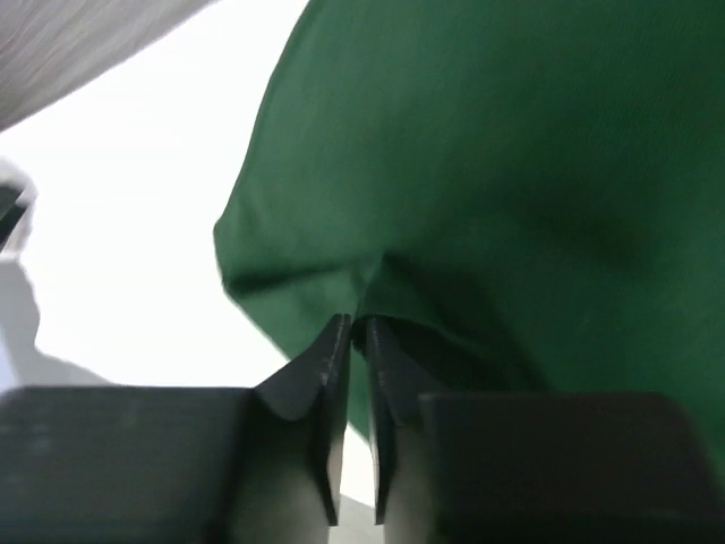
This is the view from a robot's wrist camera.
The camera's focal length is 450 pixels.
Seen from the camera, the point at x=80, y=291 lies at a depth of 392 mm.
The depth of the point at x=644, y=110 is 106 mm.
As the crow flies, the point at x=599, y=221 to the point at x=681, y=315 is 32 mm.
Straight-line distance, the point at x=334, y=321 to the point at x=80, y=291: 355 mm.
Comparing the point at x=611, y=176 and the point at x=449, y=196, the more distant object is the point at x=449, y=196.
